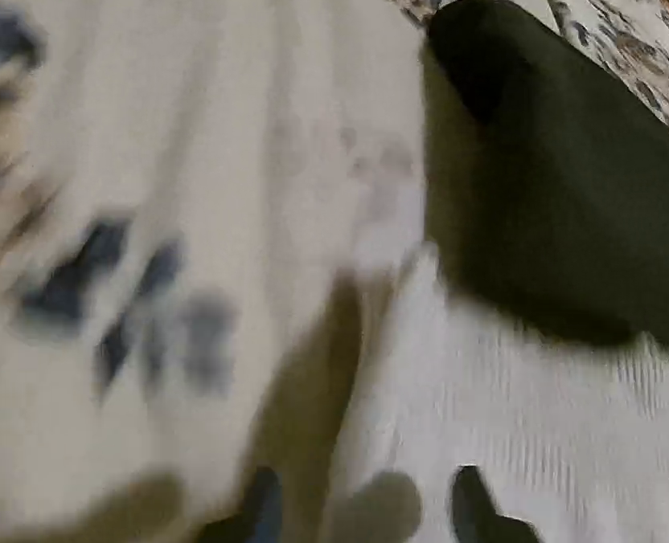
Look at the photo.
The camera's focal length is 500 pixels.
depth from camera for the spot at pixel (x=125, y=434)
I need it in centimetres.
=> 14 centimetres
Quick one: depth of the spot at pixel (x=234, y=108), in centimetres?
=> 21 centimetres
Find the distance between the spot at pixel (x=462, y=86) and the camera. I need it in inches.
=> 11 inches
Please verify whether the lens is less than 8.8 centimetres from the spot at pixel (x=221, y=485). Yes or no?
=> no
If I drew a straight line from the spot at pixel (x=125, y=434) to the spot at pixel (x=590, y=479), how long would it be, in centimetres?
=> 19 centimetres
